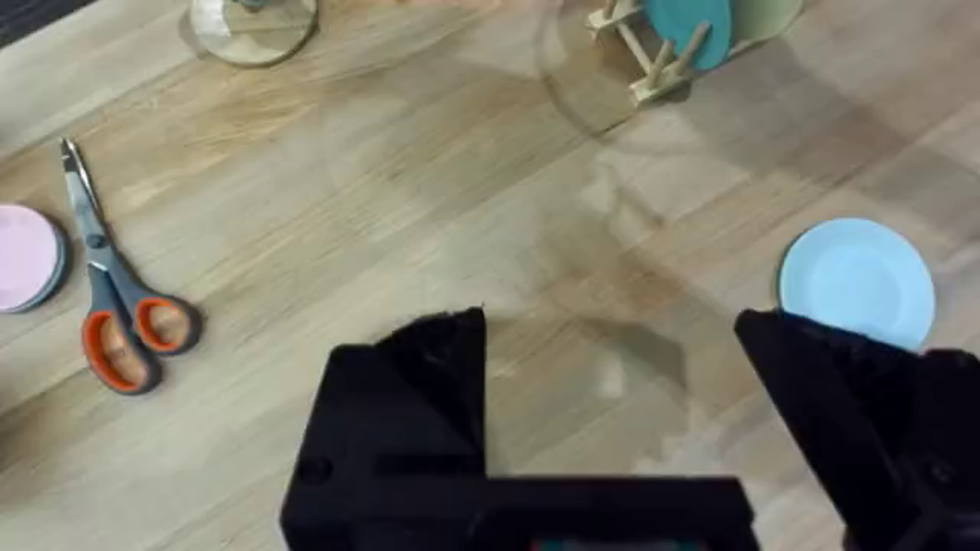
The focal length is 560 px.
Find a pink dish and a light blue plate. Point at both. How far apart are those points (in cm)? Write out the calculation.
Pink dish: pixel (23, 256), depth ≈ 41.4 cm
Light blue plate: pixel (858, 283), depth ≈ 42.1 cm
Offset across the image ≈ 62.5 cm
Depth offset = 42.1 - 41.4 = 0.7 cm
Straight-line distance = √(offset across the image² + depth offset²) = √(62.5² + 0.7²) = 62.5 cm
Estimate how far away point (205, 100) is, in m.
0.45
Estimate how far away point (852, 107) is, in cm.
45.0
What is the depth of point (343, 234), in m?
0.43
